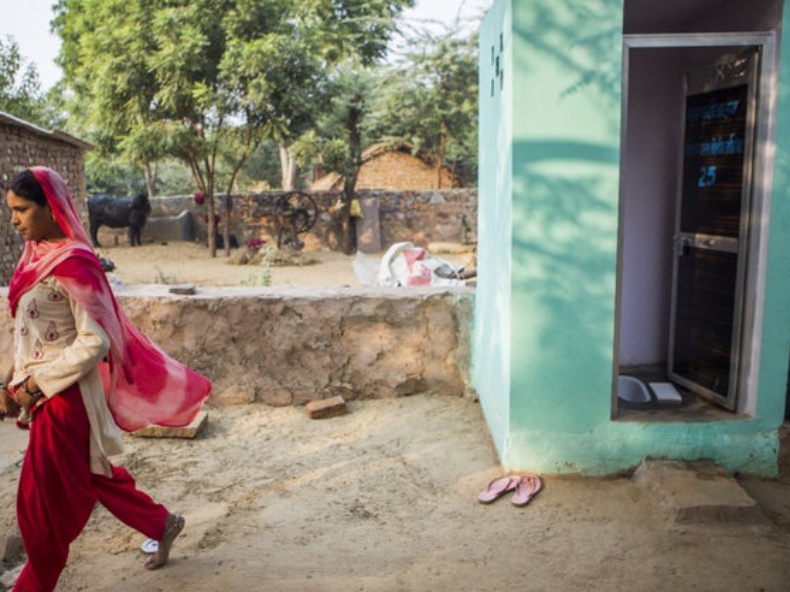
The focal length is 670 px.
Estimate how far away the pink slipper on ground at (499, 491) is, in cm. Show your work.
Opposite edges: (477, 500), (520, 476)
True size ≈ 22.3 cm
Size in pixels = sqrt((520 - 477)^2 + (500 - 476)^2) = 49 px
Distance = focal length * true size / size in pixels = 670 * 22.3 / 49 = 304.9 cm
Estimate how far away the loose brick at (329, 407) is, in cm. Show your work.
Opposite edges: (305, 412), (347, 404)
True size ≈ 25.1 cm
Size in pixels = sqrt((347 - 305)^2 + (412 - 404)^2) = 43 px
Distance = focal length * true size / size in pixels = 670 * 25.1 / 43 = 391.1 cm
